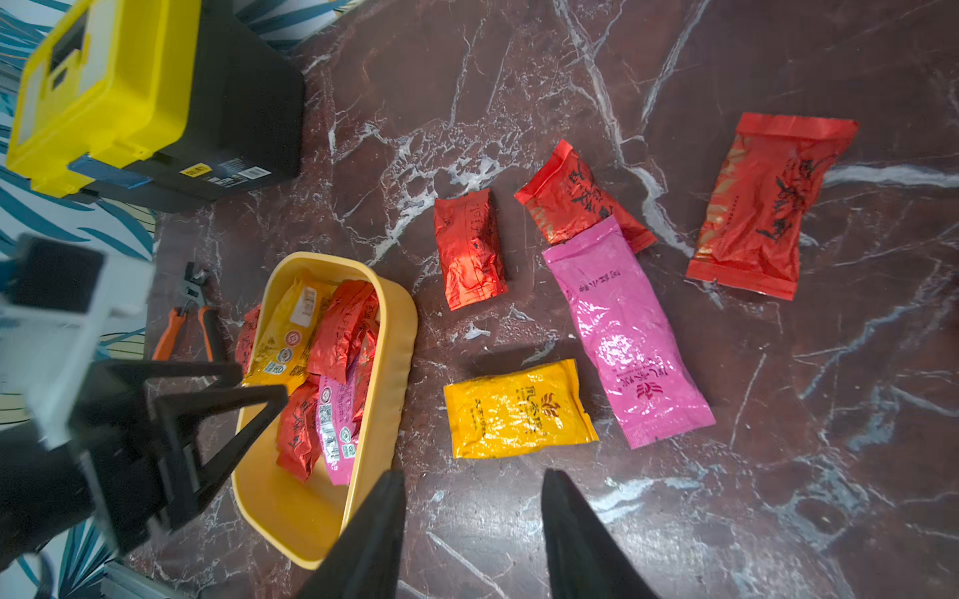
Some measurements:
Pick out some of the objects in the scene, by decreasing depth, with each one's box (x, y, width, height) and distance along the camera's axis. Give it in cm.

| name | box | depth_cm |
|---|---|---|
| orange handled pliers | [152, 262, 76, 100] | 51.6 |
| red snack packet | [308, 280, 71, 104] | 34.0 |
| yellow snack packet | [242, 272, 94, 122] | 32.5 |
| yellow plastic bin | [232, 252, 186, 318] | 32.2 |
| pink snack packet | [308, 366, 50, 120] | 31.4 |
| black yellow toolbox | [7, 0, 297, 212] | 31.0 |
| red snack packet | [353, 320, 26, 115] | 29.3 |
| red snack packet | [434, 189, 74, 121] | 28.4 |
| red snack packet | [515, 140, 142, 113] | 25.0 |
| yellow snack packet | [444, 359, 154, 100] | 24.3 |
| pink snack packet | [543, 219, 172, 230] | 21.8 |
| red snack packet | [687, 113, 172, 187] | 19.7 |

